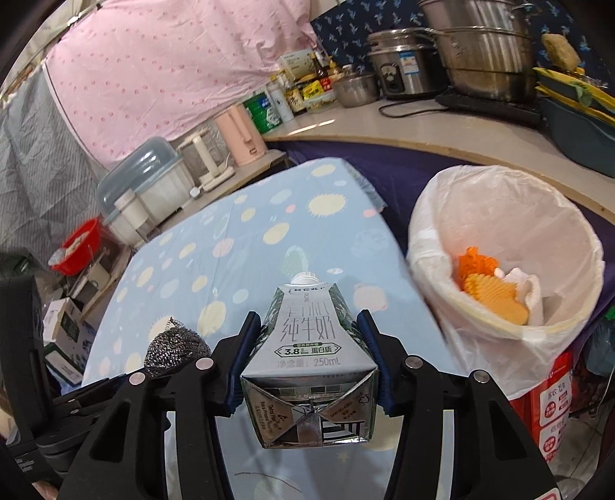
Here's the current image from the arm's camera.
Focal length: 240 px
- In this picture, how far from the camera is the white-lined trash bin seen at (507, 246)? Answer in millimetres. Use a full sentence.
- In this image, the depth of the white-lined trash bin seen at (507, 246) is roughly 291 millimetres.
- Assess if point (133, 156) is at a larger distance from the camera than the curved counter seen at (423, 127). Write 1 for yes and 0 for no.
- 1
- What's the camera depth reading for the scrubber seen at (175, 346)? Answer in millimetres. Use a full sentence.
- In this image, the depth of the scrubber seen at (175, 346) is roughly 155 millimetres.
